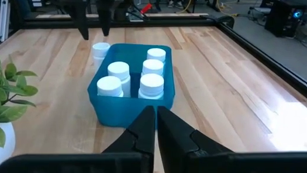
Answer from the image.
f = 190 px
In terms of distance to the camera, which is greater: the basket @ (x=121, y=111) or pixel (x=121, y=149)?
The basket @ (x=121, y=111)
In terms of distance to the camera, which is greater: pixel (x=245, y=24) or pixel (x=218, y=102)?
Pixel (x=245, y=24)
In terms of distance to the camera, which is greater: pixel (x=291, y=43) or pixel (x=179, y=62)?
Pixel (x=291, y=43)
From the viewpoint of this shot, is pixel (x=221, y=32) under 90 cm away? Return a boolean.
True
What's the camera depth reading for pixel (x=24, y=28)?
64.3 cm
I need the actual distance from the basket @ (x=121, y=111) to pixel (x=221, y=32), not the on-screen one.
55.6 cm
